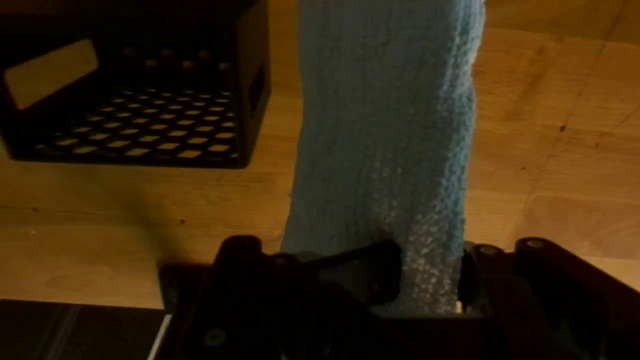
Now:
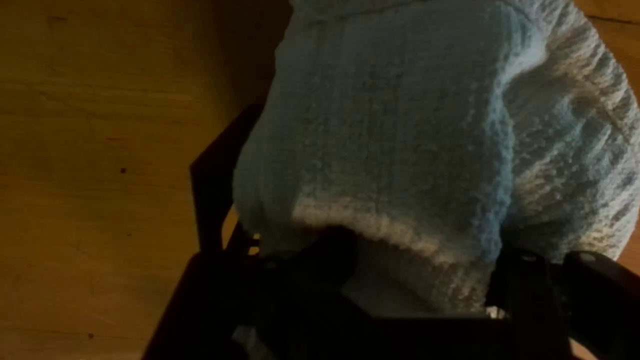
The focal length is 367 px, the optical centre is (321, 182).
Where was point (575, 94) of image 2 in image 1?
out of view
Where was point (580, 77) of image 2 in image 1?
out of view
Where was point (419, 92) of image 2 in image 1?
moved
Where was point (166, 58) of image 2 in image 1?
out of view
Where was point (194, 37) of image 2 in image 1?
out of view
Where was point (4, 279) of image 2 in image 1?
out of view
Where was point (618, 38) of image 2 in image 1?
out of view
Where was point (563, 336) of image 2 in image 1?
on the gripper
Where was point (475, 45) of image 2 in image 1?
out of view
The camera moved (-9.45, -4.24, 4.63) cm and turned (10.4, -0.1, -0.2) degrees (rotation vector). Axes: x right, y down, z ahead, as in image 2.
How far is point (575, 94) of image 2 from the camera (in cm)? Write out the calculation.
Match in image 1: out of view, so can't triangulate
Depth ≈ 13.0 cm
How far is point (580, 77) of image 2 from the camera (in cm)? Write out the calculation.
Match in image 1: out of view, so can't triangulate
Depth ≈ 13.0 cm
